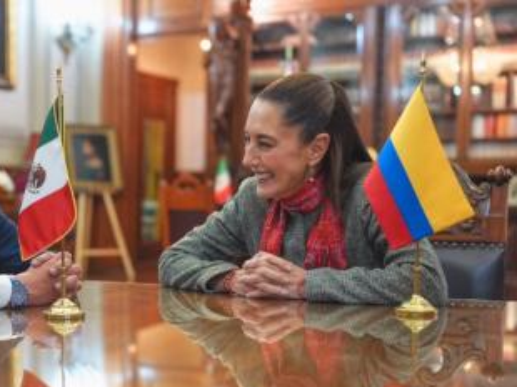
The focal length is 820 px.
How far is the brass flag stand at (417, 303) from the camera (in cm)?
149.7
